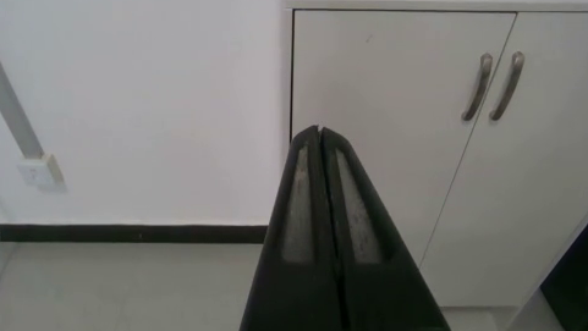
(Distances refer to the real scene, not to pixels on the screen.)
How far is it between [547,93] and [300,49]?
0.305m

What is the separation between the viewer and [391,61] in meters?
0.439

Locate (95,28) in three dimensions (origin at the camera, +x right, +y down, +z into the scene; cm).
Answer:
(-34.2, -23.6, 67.9)

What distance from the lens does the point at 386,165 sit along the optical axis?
21.42 inches

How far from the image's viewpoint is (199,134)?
2.732ft

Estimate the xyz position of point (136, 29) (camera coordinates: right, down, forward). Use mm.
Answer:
(-273, -235, 683)

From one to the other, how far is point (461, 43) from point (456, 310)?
2.262ft

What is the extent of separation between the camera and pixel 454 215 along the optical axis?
62.4 cm

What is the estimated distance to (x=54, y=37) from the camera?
68.7 centimetres

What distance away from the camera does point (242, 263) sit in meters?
1.015

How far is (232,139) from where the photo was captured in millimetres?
843

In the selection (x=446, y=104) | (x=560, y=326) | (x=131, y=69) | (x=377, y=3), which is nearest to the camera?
(x=377, y=3)

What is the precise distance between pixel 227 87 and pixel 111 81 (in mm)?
218

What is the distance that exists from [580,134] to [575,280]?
19.41 inches

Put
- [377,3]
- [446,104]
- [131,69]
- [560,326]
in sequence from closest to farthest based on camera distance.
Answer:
[377,3] < [446,104] < [131,69] < [560,326]

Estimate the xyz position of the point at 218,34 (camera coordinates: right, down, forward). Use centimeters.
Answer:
(-13.2, -22.8, 69.2)

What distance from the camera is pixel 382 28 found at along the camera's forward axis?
41.2 centimetres

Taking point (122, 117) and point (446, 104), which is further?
point (122, 117)

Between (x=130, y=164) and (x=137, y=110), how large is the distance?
0.149 metres

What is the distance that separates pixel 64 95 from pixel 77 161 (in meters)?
0.170

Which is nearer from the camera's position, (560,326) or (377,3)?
(377,3)

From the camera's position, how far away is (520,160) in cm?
55.2

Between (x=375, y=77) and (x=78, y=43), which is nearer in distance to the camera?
(x=375, y=77)
